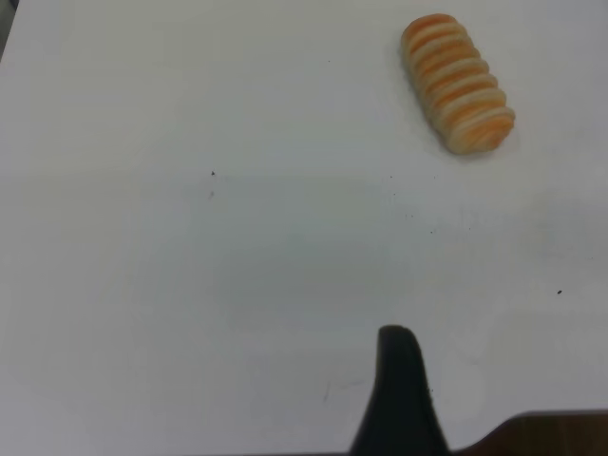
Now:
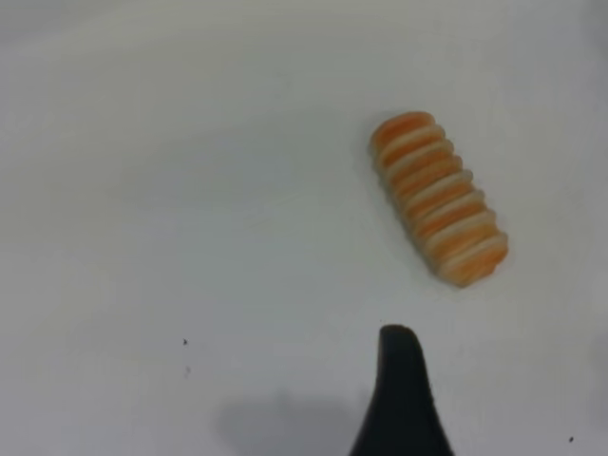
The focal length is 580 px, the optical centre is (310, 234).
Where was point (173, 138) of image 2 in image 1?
[227, 25]
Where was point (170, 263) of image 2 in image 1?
[210, 116]
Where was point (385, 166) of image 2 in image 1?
[410, 55]
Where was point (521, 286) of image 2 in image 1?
[523, 167]
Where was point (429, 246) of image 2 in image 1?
[443, 114]
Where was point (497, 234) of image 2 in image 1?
[505, 107]
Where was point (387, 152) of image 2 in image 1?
[413, 41]
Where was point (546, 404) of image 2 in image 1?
[539, 260]
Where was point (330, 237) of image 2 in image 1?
[354, 113]
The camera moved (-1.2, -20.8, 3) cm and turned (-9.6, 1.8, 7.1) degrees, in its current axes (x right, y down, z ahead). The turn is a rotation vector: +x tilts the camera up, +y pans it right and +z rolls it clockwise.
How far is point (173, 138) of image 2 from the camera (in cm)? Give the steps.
In image 1: (227, 25)
Lens distortion: small
Corrected for the turn = (227, 25) rotated by (9.6, -1.8, -7.1) degrees = (167, -80)
Shift in y = -80 - 138 = -218 px
Pixels from centre = -80 - 234 = -314 px
Depth = (focal length * move down - pixels from centre * move ahead) / shift = (580 * (-20.8) - (-314) * 3) / (-218) = (-12064 - (-942)) / (-218) = -11122 / (-218) = 51.0 cm
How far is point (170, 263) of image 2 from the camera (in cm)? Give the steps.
In image 1: (210, 116)
Lens distortion: small
Corrected for the turn = (210, 116) rotated by (9.6, -1.8, -7.1) degrees = (165, 25)
Shift in y = 25 - 263 = -238 px
Pixels from centre = 25 - 234 = -209 px
Depth = (focal length * move down - pixels from centre * move ahead) / shift = (580 * (-20.8) - (-209) * 3) / (-238) = (-12064 - (-627)) / (-238) = -11437 / (-238) = 48.1 cm
